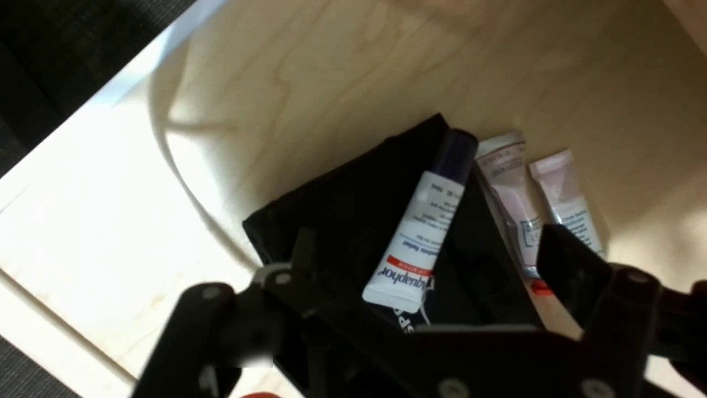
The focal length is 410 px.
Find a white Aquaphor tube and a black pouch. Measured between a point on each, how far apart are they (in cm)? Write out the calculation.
White Aquaphor tube: at (417, 238), depth ≈ 17.4 cm
Black pouch: at (353, 182), depth ≈ 18.1 cm
Offset across the image ≈ 3.7 cm
Depth offset = 18.1 − 17.4 = 0.7 cm
Distance = √(offset across the image² + depth offset²) = √(3.7² + 0.7²) = 3.8 cm
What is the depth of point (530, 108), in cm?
19.7
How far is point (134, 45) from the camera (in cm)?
80.8
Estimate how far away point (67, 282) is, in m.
0.176
